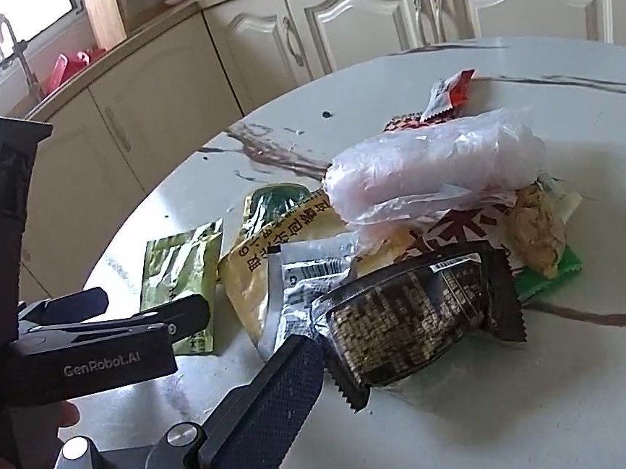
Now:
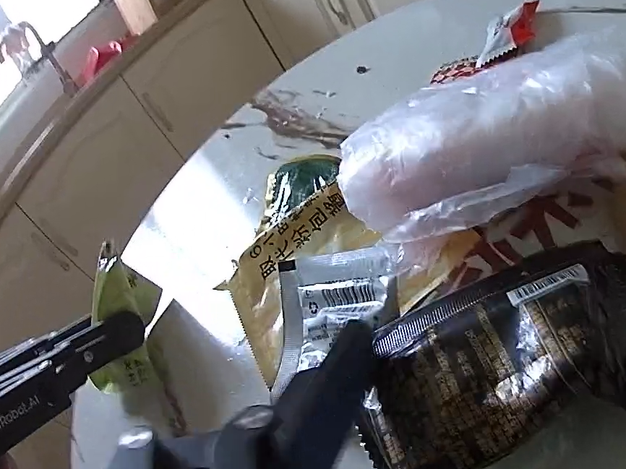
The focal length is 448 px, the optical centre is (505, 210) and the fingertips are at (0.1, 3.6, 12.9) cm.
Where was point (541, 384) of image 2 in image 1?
[452, 317]
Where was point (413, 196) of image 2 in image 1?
[379, 196]
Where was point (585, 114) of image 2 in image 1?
[493, 161]
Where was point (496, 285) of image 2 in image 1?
[422, 261]
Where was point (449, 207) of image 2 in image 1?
[402, 202]
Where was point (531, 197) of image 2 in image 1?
[453, 209]
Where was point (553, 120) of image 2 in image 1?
[473, 161]
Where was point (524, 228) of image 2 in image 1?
[449, 235]
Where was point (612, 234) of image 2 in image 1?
[504, 238]
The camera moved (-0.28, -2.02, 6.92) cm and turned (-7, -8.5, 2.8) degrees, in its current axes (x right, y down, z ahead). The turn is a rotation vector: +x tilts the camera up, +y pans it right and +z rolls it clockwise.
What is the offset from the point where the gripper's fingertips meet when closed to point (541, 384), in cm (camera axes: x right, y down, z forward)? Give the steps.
In image 1: (452, 317)
Lens distortion: small
Without the rotation = (452, 317) rotated by (7, 8.5, -2.8) degrees = (523, 261)
Parallax in y = 261 - 384 = -123 px
Pixels from centre = 261 - 210 = 51 px
Depth = (focal length * move down - pixels from centre * move ahead) / parallax = (448 * (-2.02) - 51 * 6.92) / (-123) = (-904.96 - 352.92) / (-123) = -1257.88 / (-123) = 10.2 cm
Right of the camera ≈ 0.9 cm
Down from the camera ≈ 4.2 cm
From the fingertips = (right, down, depth) - fingertips = (0.9, 4.2, 10.2) - (0.1, 3.6, 12.9) = (0.8, 0.6, -2.7) cm
Between the fingers? maybe
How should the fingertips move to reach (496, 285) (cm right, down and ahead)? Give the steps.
In image 1: (422, 261)
Lens distortion: small
Without the rotation = (422, 261) rotated by (7, 8.5, -2.8) degrees = (491, 208)
Parallax in y = 208 - 285 = -77 px
Pixels from centre = 208 - 210 = -2 px
Depth = (focal length * move down - pixels from centre * move ahead) / parallax = (448 * (-2.02) - (-2) * 6.92) / (-77) = (-904.96 - (-13.84)) / (-77) = -891.12 / (-77) = 11.6 cm
Right of the camera = (x - centre x) * depth / focal length = (496 - 505) * 11.6 / 448 = -0.2 cm
Down from the camera = (y - centre y) * depth / focal length = (285 - 210) * 11.6 / 448 = 1.9 cm
From the fingertips = (right, down, depth) - fingertips = (-0.2, 1.9, 11.6) - (0.1, 3.6, 12.9) = (-0.3, -1.7, -1.3) cm
Between the fingers? no
